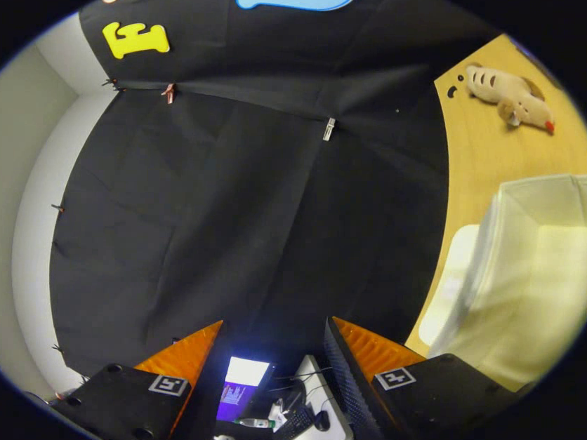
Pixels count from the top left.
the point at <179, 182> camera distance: 771mm
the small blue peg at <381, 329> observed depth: small blue peg not visible
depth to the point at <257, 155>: 796mm
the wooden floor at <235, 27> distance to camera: wooden floor not visible
